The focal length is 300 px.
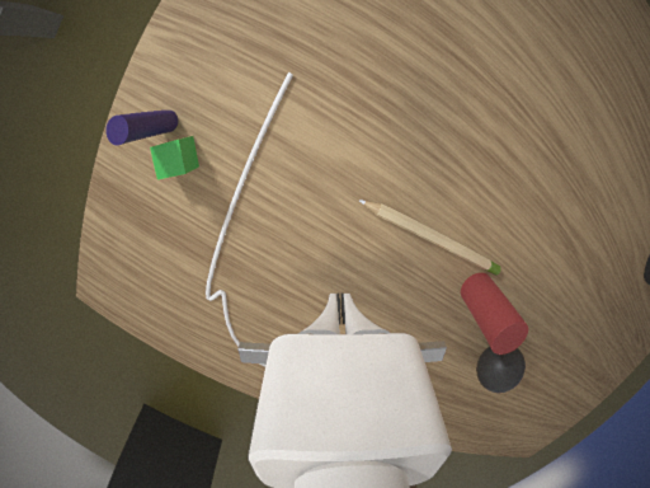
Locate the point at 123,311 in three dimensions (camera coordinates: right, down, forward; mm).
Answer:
(-224, 76, 273)

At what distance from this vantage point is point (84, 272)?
25.2 centimetres

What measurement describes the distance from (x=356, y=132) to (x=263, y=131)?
0.064 meters

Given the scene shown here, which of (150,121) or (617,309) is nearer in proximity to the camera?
(150,121)

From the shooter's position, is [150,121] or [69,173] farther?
[69,173]

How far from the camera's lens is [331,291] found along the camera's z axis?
0.254m

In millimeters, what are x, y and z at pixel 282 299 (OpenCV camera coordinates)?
(-38, 49, 258)

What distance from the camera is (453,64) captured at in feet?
0.564

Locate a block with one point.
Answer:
(174, 158)

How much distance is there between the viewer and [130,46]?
0.703 metres

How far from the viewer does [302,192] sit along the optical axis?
0.216 meters

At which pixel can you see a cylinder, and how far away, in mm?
[494,314], 198 mm

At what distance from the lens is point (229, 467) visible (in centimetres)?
193.7

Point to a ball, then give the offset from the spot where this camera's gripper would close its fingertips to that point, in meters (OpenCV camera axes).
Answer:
(500, 370), offset (0.166, 0.093, 0.052)

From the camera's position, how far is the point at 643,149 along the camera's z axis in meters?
0.181

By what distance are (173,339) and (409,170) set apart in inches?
11.40

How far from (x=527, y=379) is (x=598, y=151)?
0.312 m

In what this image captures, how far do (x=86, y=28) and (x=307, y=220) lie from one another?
1.247 meters

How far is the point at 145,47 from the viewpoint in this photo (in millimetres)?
164

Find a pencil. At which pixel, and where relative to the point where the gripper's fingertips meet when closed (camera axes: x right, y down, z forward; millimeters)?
(432, 235), offset (73, -40, 29)

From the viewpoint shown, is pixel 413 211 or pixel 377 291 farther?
pixel 377 291
